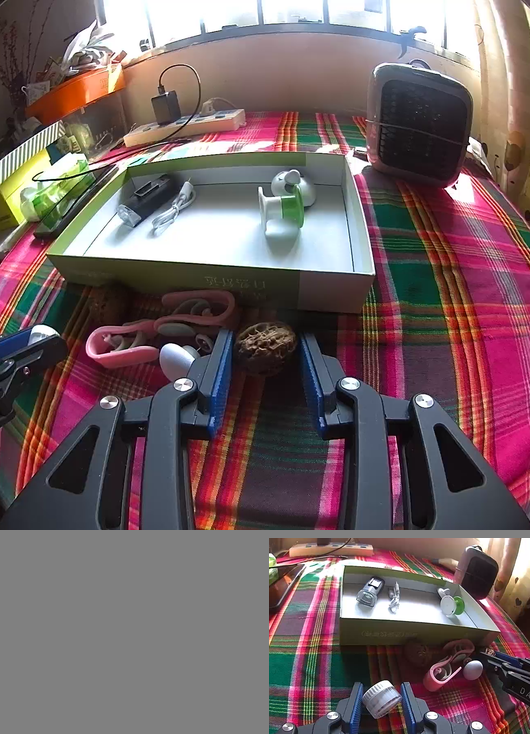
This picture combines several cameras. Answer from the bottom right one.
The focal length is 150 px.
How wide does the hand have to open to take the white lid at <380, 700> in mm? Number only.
26
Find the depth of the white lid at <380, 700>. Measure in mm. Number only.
100
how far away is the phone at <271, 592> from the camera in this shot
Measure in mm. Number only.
183
